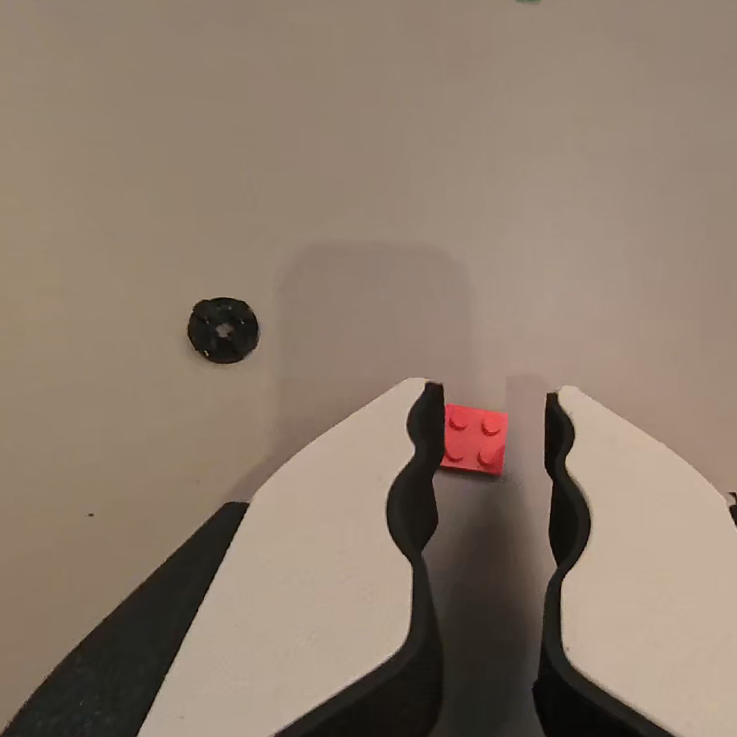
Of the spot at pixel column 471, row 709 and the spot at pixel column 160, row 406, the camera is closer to the spot at pixel column 471, row 709.
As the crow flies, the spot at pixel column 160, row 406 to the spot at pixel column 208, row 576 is 84 mm.
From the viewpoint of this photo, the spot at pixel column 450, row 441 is 155 mm away.
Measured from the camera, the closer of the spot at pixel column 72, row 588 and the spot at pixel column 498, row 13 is the spot at pixel column 72, row 588.
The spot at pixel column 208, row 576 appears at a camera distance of 84 mm.
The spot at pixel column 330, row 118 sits 192 mm from the camera.
